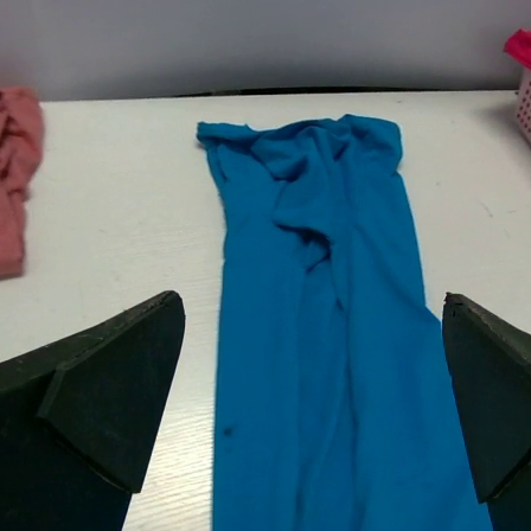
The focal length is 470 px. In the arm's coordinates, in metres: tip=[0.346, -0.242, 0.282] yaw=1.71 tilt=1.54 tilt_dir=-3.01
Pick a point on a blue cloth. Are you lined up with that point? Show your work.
Blue cloth: at (340, 439)
Going straight down, the gripper lands at: (257, 476)
Offset right in the image: about 0.065 m
Offset up in the image: about 0.032 m
Image right, in the arm's axes = (cos(yaw), sin(yaw)) = (cos(1.71), sin(1.71)) = (-0.139, 0.990)
Image up, in the arm's axes = (-sin(yaw), cos(yaw)) = (-0.990, -0.139)
Move = offset right * image right + offset up * image up = 0.065 * (-0.139, 0.990) + 0.032 * (-0.990, -0.139) = (-0.041, 0.060) m
New position = tip + move = (0.346, -0.242) + (-0.041, 0.060) = (0.305, -0.182) m
Distance to move = sqrt((-0.041)^2 + 0.060^2) = 0.073 m
Lined up (within 0.02 m)? 0.073 >= 0.02, so no
